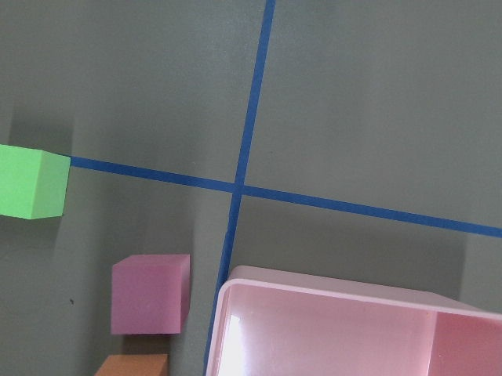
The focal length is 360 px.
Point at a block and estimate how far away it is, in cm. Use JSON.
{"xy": [34, 175], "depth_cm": 31.1}
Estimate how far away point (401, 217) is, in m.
0.390
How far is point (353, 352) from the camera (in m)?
0.385
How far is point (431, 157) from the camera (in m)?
0.393
